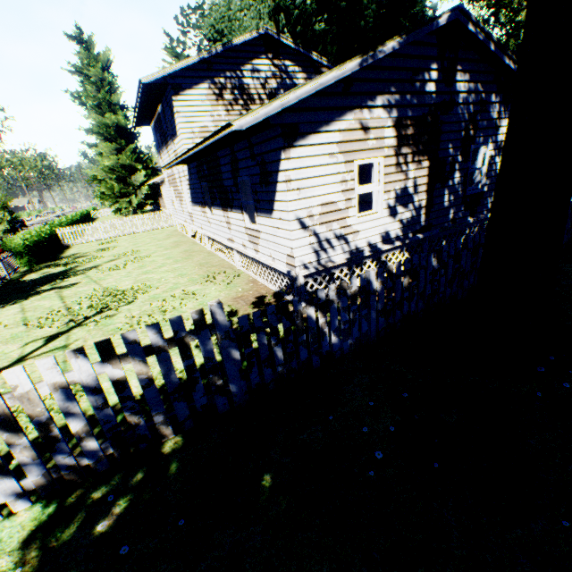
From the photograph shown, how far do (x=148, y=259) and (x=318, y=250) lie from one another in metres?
12.1

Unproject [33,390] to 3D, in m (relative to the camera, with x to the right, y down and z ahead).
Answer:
(-2.91, 1.20, 3.29)

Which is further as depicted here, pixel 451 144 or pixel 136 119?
pixel 136 119

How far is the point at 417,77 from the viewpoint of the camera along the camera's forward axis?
7.68 metres

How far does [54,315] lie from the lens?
32.7ft

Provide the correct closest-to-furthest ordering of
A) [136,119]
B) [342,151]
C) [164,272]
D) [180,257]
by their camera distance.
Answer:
[342,151] → [164,272] → [180,257] → [136,119]

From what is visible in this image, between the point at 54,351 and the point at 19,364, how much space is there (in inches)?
28.1

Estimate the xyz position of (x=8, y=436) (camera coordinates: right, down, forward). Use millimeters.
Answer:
(-3197, 1735, 3295)

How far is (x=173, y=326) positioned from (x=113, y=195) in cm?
4157

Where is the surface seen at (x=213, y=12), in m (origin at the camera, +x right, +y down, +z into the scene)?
(-6.19, -23.27, 24.30)

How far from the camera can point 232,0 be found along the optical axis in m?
25.5

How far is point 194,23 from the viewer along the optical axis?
2542 centimetres

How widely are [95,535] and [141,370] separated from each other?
6.03 ft

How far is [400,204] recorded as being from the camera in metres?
8.63

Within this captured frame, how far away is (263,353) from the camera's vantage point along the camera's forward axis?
4.73 metres

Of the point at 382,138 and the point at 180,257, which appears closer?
the point at 382,138

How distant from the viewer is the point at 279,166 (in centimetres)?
669

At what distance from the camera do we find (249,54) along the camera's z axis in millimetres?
14570

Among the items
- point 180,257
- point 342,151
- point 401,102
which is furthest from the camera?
point 180,257

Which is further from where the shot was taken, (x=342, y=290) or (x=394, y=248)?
(x=394, y=248)

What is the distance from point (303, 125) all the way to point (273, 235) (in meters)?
2.83

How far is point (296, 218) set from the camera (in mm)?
7047

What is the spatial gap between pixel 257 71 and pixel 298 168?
39.2 feet
